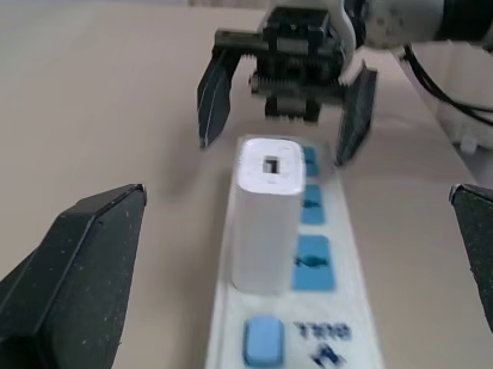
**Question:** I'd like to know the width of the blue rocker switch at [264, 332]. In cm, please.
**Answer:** 1.3 cm

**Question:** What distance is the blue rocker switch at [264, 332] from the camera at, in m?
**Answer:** 0.162 m

